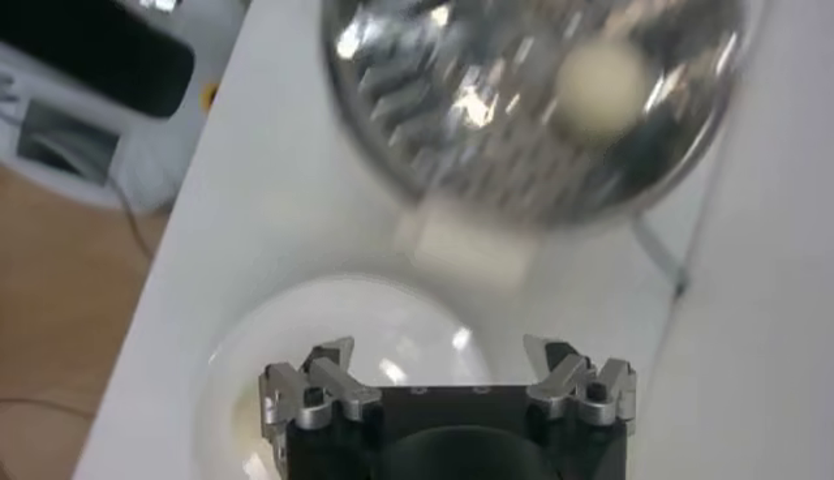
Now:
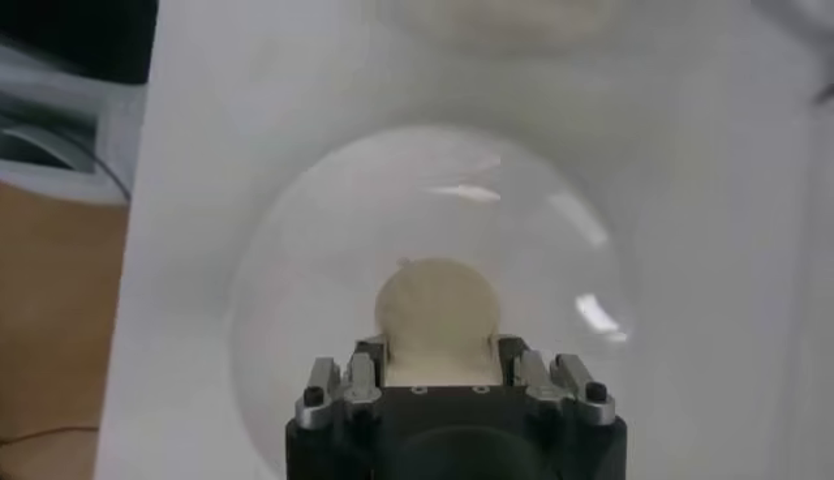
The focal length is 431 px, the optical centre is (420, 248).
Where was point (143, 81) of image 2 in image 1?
[166, 119]
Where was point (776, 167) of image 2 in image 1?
[630, 339]
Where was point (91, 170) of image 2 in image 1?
[102, 184]
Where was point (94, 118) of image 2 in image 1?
[115, 136]
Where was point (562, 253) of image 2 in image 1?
[451, 380]
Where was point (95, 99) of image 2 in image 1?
[120, 124]
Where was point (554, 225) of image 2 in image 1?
[449, 359]
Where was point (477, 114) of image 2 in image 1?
[411, 266]
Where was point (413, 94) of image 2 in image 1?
[367, 244]
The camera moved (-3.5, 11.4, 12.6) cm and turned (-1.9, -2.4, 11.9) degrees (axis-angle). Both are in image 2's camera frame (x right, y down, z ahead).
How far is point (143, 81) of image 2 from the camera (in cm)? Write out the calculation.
In image 1: (166, 119)
Lens distortion: small
Without the rotation = (166, 119) rotated by (1.9, 2.4, -11.9) degrees = (166, 159)
Shift in y = 159 - 81 = 78 px
Pixels from centre = 159 - 248 = -89 px
Depth = (focal length · move down - pixels from centre · move ahead) / shift = (431 · 11.4 - (-89) · 12.6) / 78 = (4913.4 - (-1121.4)) / 78 = 6034.8 / 78 = 77.4 cm
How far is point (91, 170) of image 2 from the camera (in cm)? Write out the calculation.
In image 1: (102, 184)
Lens distortion: small
Without the rotation = (102, 184) rotated by (1.9, 2.4, -11.9) degrees = (121, 235)
Shift in y = 235 - 170 = 65 px
Pixels from centre = 235 - 248 = -13 px
Depth = (focal length · move down - pixels from centre · move ahead) / shift = (431 · 11.4 - (-13) · 12.6) / 65 = (4913.4 - (-163.8)) / 65 = 5077.2 / 65 = 78.1 cm
